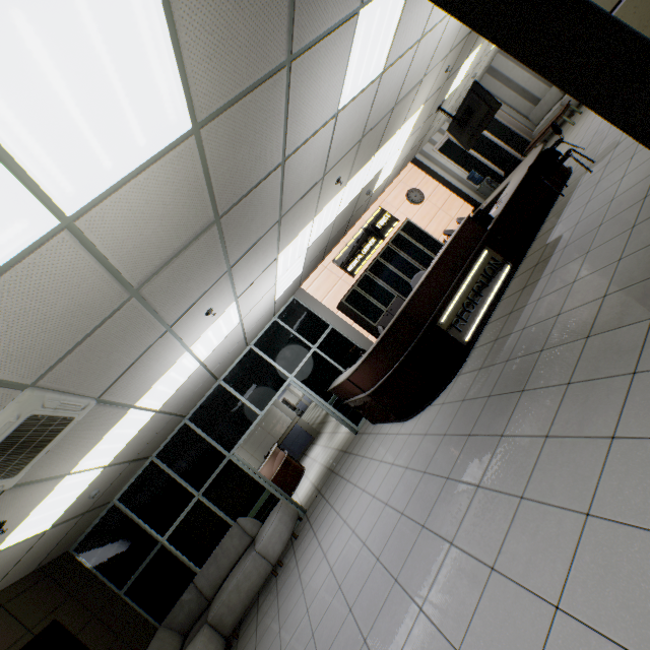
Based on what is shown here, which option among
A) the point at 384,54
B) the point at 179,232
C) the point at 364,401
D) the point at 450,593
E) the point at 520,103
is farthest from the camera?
the point at 520,103

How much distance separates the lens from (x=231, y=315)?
17.2 feet

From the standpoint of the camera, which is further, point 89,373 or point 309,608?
point 309,608

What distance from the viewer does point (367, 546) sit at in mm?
3688

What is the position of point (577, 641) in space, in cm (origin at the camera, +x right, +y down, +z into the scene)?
(114, 143, 147)

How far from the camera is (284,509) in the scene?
21.3ft

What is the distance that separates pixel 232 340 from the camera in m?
6.27

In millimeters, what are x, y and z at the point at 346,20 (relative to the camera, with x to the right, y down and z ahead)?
(189, -2640, 2820)

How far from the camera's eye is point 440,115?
31.4 feet

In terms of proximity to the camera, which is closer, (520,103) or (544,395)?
(544,395)

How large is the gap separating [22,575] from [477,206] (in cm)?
1255

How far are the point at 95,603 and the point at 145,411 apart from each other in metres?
3.66

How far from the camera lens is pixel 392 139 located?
6.72 metres

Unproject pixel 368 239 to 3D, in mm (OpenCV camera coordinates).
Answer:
(1216, -2418, 9156)

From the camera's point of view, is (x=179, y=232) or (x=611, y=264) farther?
(x=611, y=264)

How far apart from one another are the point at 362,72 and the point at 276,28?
1.84 meters

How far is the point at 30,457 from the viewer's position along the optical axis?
2918 mm

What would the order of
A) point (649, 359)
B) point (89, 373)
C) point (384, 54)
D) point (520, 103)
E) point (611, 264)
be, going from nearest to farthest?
point (649, 359) → point (89, 373) → point (611, 264) → point (384, 54) → point (520, 103)

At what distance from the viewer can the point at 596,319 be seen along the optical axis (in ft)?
9.32

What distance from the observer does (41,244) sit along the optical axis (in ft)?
5.87

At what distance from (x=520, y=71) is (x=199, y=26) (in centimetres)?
1398

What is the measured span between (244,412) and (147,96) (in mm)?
6515

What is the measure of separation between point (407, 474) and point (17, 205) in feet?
13.9
